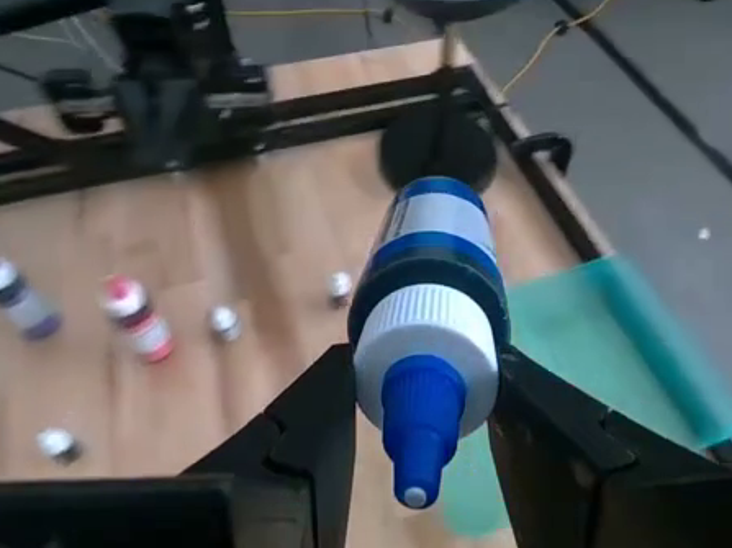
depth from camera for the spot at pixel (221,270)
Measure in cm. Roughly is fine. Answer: About 58 centimetres.
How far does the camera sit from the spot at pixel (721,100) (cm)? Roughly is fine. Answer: About 212 centimetres.
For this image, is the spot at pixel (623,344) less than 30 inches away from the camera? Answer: Yep.
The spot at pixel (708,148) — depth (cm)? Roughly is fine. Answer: About 196 centimetres.
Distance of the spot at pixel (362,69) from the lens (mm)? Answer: About 800 millimetres.
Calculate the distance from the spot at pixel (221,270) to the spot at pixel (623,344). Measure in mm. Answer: About 427 millimetres.
